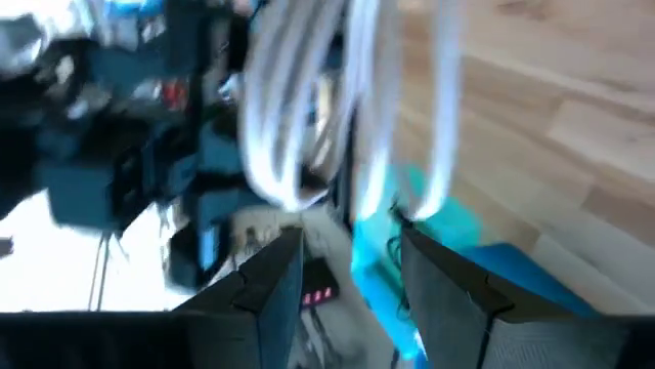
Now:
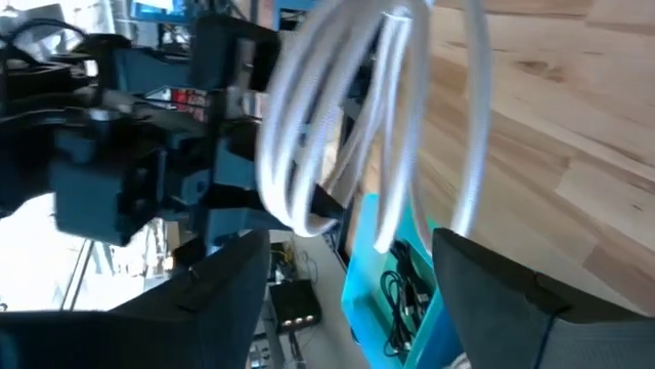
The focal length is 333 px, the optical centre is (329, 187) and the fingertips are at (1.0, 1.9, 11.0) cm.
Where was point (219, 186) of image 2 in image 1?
[206, 170]
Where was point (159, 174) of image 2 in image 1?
[145, 164]
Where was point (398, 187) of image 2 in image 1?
[382, 146]
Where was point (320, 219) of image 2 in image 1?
[312, 191]
